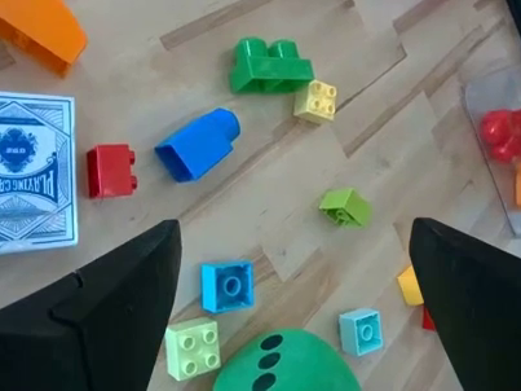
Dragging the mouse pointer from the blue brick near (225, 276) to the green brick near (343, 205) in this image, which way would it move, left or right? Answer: Right.
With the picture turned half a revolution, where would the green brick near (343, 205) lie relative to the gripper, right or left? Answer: Left.
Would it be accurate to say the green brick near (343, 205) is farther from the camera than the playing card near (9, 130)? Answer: Yes.
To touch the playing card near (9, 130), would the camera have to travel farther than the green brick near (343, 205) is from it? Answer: No.
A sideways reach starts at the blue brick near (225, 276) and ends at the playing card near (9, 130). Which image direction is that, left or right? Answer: Left.
